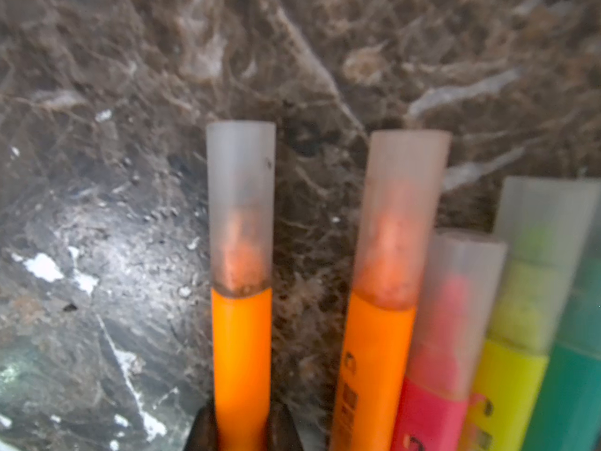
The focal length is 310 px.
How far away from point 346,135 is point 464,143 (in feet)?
0.088

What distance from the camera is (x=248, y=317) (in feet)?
0.240

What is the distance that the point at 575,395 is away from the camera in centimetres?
8.3

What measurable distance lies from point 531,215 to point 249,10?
7.4 cm

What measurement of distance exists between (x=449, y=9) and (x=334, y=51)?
0.080 feet

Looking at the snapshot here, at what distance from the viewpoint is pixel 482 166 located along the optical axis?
0.084 metres

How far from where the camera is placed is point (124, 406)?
0.089 meters

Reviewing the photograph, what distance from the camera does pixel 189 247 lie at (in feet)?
0.264

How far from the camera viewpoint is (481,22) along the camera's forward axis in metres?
0.077

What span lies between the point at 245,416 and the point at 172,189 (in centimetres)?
5.7

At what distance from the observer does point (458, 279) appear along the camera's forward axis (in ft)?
0.254

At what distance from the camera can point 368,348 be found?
7.8 centimetres

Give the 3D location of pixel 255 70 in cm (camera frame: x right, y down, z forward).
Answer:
(-1.1, -3.3, 7.4)

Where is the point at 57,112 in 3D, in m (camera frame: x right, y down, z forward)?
(-0.060, -0.026, 0.070)

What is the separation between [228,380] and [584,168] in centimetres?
9.6

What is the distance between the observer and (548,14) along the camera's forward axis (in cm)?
7.8

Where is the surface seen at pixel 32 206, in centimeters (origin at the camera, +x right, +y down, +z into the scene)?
(-7.2, -0.5, 7.3)
